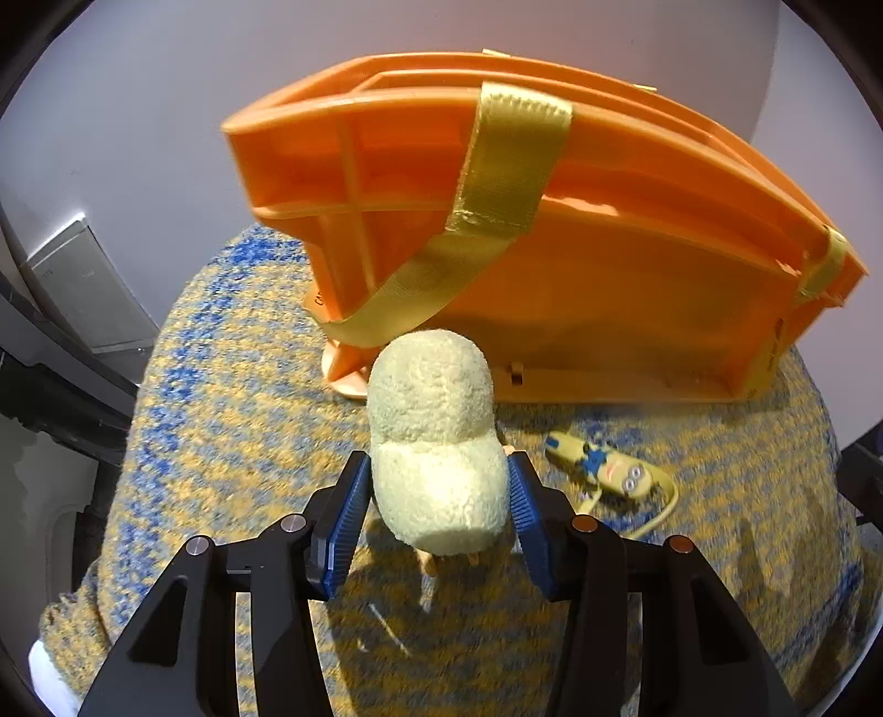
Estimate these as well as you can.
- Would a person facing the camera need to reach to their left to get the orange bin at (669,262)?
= yes
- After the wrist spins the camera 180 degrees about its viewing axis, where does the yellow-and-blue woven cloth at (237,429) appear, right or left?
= right
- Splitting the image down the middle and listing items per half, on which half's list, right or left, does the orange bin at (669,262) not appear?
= left
